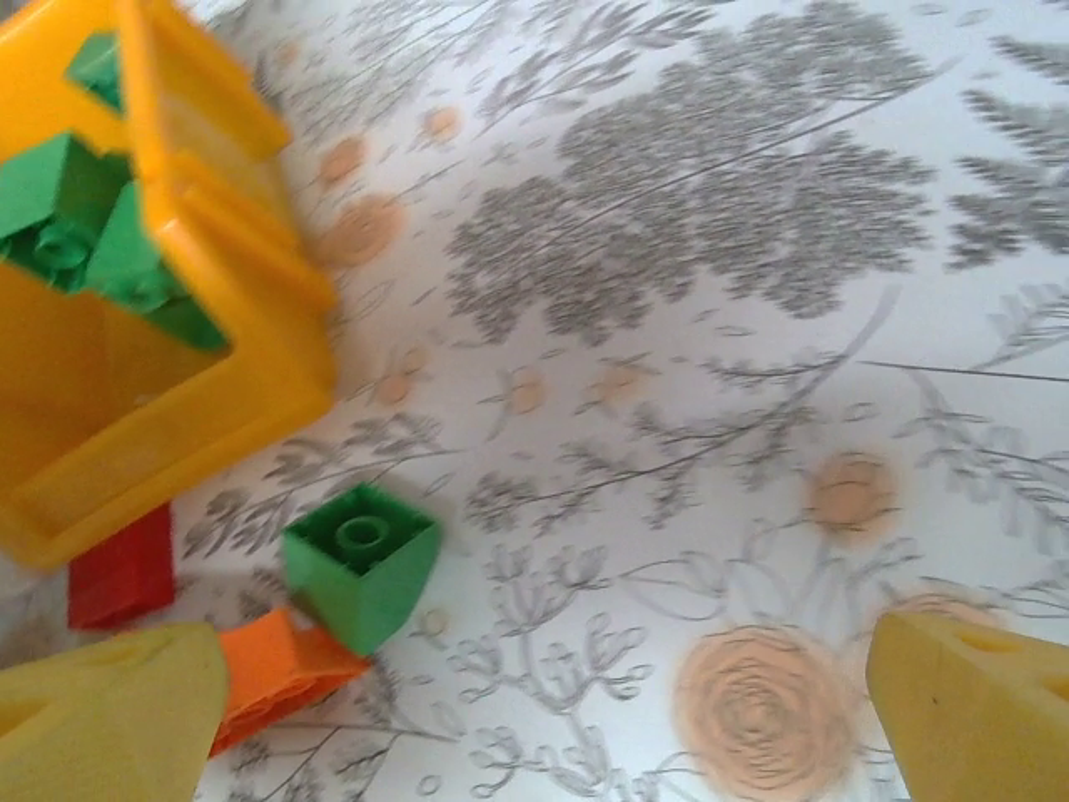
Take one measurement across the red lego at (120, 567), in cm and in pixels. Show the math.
Actual span ≈ 3.4 cm
Edges: (69, 571), (172, 565)
Span in pixels = √((172 − 69)² + (571 − 565)²) = 103 px
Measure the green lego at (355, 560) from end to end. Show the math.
Actual span ≈ 3.8 cm
Edges: (312, 613), (403, 504)
Span in pixels = √((403 − 312)² + (613 − 504)²) = 142 px
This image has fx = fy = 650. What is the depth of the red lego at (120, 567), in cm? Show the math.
Depth = focal length × actual span / span in pixels = 650 × 3.4 / 103 = 21.5 cm
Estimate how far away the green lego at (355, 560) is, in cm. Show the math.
Depth = focal length × actual span / span in pixels = 650 × 3.8 / 142 = 17.4 cm
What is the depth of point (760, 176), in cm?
19.2
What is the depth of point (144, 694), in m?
0.076
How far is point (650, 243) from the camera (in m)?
0.199
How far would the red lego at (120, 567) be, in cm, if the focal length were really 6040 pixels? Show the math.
Depth = focal length × actual span / span in pixels = 6040 × 3.4 / 103 = 199.4 cm
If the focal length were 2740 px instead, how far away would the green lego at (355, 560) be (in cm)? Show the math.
Depth = focal length × actual span / span in pixels = 2740 × 3.8 / 142 = 73.3 cm
